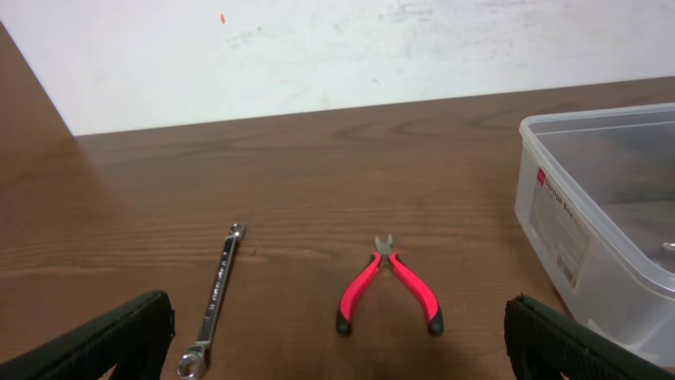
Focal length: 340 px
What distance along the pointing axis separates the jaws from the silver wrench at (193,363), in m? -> The silver wrench at (193,363): 0.098 meters.
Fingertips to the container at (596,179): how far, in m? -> My estimate: 0.353 meters.
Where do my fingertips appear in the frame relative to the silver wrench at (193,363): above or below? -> The fingertips appear above the silver wrench at (193,363) in the frame.
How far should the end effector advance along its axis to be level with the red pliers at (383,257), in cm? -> 18.1 centimeters forward.
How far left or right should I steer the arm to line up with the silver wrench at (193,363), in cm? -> 10.8 centimeters to the left, approximately.
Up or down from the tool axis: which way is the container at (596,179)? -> In the gripper frame, pointing straight at the container at (596,179) requires the gripper to move down.
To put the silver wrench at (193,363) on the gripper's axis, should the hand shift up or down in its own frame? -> Move the gripper down.
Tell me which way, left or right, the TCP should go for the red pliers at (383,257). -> That's right.
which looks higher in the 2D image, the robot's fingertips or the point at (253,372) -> The robot's fingertips are higher in the 2D image.
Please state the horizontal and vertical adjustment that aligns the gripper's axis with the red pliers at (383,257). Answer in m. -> Move the gripper 0.039 meters to the right and 0.118 meters down.
